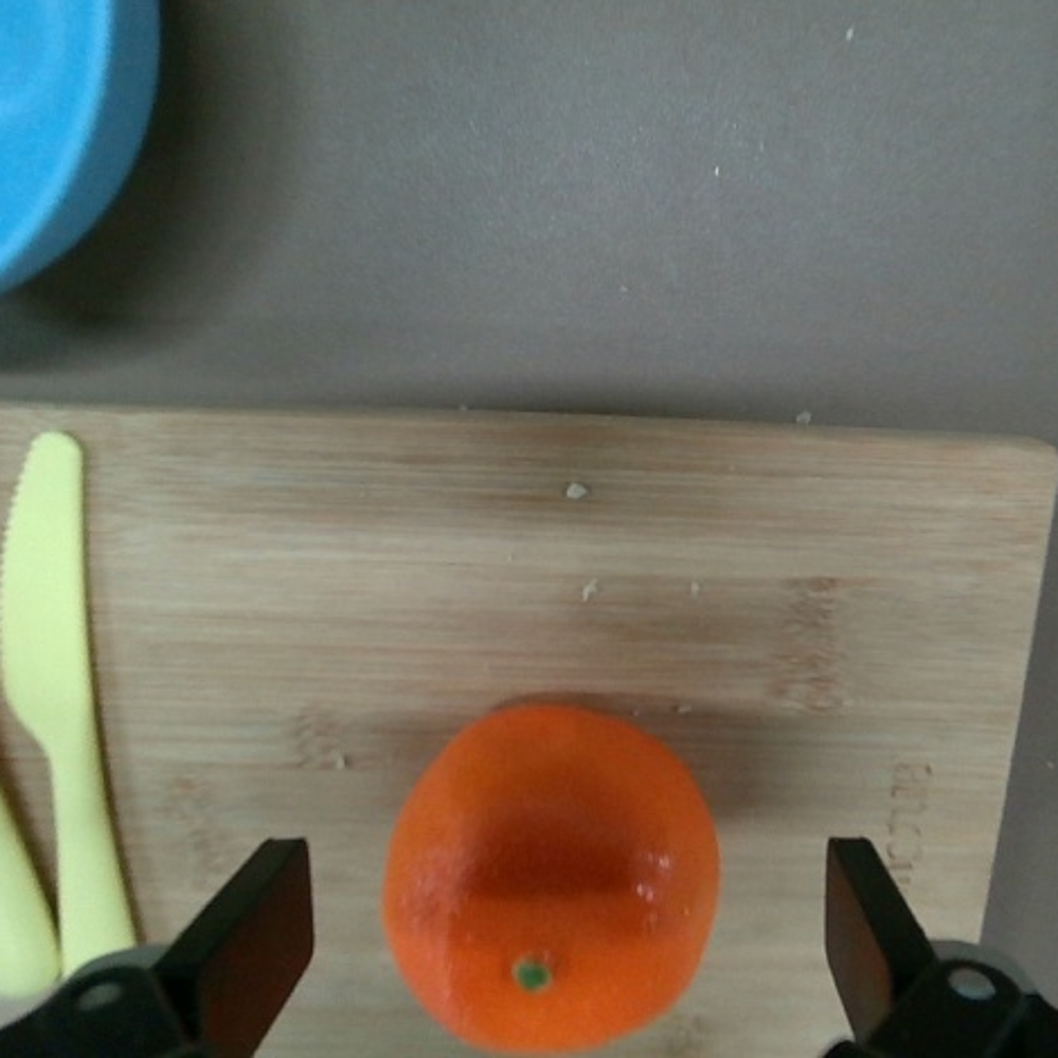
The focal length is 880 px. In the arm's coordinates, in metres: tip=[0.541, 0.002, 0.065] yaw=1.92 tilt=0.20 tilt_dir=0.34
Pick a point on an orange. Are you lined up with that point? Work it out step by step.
Orange: pixel (552, 872)
Spot straight below the gripper: (574, 827)
Offset right in the picture: about -0.004 m
Offset up in the picture: about -0.007 m
Picture right, in the arm's axes = (cos(yaw), sin(yaw)) = (cos(1.92), sin(1.92)) = (-0.342, 0.940)
Picture up, in the arm's axes = (-sin(yaw), cos(yaw)) = (-0.940, -0.342)
Move = offset right * picture right + offset up * picture up = -0.004 * (-0.342, 0.940) + (-0.007) * (-0.940, -0.342) = (0.008, -0.001) m
New position = tip + move = (0.541, 0.002) + (0.008, -0.001) = (0.549, 0.001) m
Length of the move = sqrt(0.008^2 + (-0.001)^2) = 0.008 m
Lined up (within 0.02 m)? 0.008 < 0.02, so yes
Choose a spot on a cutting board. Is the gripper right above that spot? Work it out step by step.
Cutting board: pixel (802, 602)
Spot straight below the gripper: (574, 827)
Offset right in the picture: about 0.055 m
Offset up in the picture: about 0.027 m
Picture right, in the arm's axes = (cos(yaw), sin(yaw)) = (cos(1.92), sin(1.92)) = (-0.342, 0.940)
Picture up, in the arm's axes = (-sin(yaw), cos(yaw)) = (-0.940, -0.342)
Move = offset right * picture right + offset up * picture up = 0.055 * (-0.342, 0.940) + 0.027 * (-0.940, -0.342) = (-0.044, 0.042) m
New position = tip + move = (0.541, 0.002) + (-0.044, 0.042) = (0.497, 0.044) m
Length of the move = sqrt((-0.044)^2 + 0.042^2) = 0.061 m
Lined up (within 0.02 m)? 0.061 >= 0.02, so no
